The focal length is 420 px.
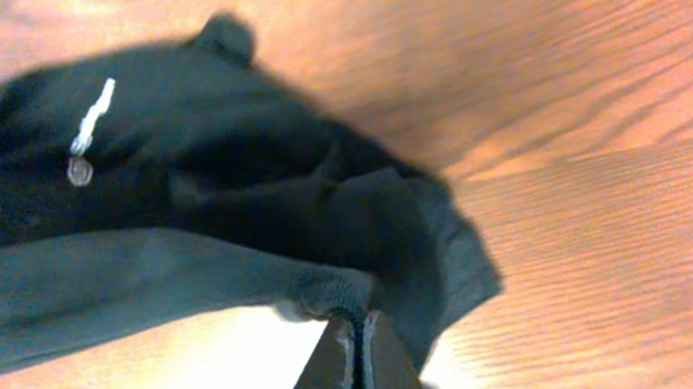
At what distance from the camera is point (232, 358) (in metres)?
0.324

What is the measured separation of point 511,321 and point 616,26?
0.784 feet

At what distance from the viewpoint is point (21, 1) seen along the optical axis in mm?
395

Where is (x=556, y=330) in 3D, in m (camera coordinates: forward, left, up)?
(0.291, -0.149, -0.097)

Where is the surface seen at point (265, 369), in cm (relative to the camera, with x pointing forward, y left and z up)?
(31.9, 6.1, -13.3)

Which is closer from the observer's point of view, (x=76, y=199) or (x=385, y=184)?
(x=385, y=184)

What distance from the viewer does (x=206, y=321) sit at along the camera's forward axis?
330 millimetres

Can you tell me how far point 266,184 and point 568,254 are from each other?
0.230 metres

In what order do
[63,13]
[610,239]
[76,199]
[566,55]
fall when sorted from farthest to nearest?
[63,13], [76,199], [566,55], [610,239]

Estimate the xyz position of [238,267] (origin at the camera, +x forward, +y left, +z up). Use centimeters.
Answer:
(28.9, 7.4, -5.0)

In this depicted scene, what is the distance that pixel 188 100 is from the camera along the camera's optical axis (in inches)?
13.60

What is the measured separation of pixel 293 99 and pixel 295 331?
0.601ft

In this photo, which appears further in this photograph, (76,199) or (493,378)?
(76,199)

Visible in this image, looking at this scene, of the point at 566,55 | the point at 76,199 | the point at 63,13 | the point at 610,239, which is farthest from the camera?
the point at 63,13

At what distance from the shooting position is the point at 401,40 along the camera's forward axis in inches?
13.20

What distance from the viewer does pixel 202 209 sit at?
32.3cm

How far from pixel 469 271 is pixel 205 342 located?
210 mm

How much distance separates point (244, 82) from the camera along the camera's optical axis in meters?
0.342

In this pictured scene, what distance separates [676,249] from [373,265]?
0.215m

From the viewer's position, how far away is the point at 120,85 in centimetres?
35.3

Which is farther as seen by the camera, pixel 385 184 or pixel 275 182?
pixel 275 182

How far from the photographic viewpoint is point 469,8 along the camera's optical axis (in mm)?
330

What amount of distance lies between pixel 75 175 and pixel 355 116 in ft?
0.780
